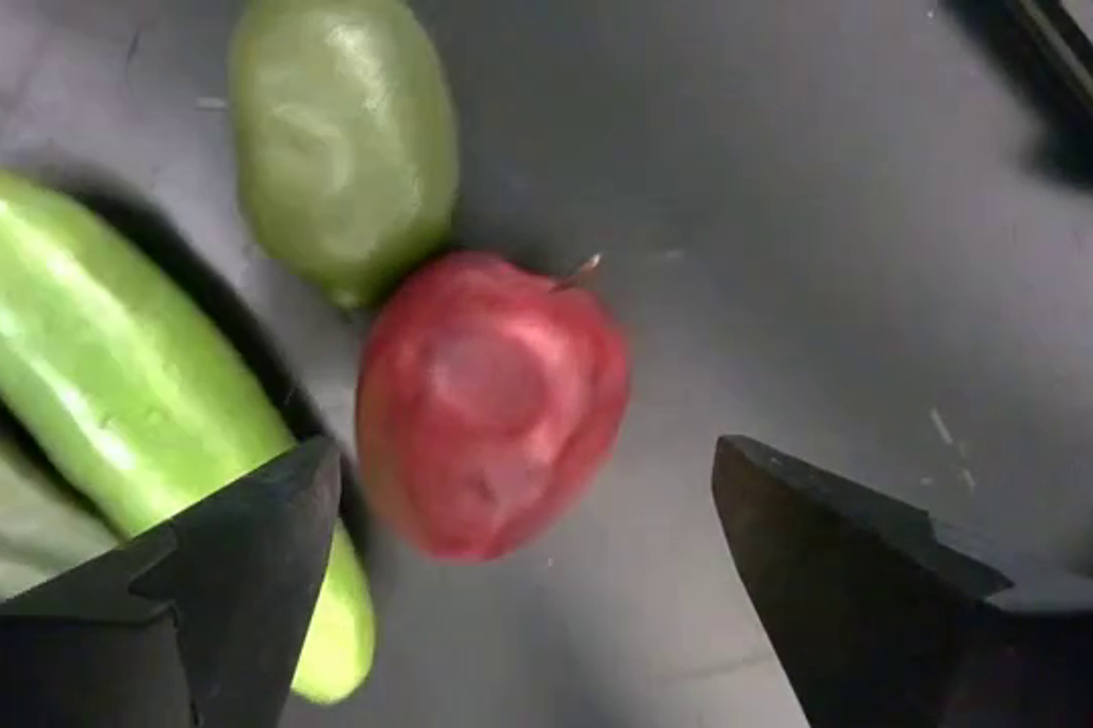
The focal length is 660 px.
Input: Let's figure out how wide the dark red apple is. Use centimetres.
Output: 6.5 cm.
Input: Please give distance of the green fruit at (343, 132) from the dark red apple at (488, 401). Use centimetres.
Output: 6.9 cm.
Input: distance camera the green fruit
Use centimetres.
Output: 14.7 cm.
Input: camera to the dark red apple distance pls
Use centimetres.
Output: 15.1 cm.
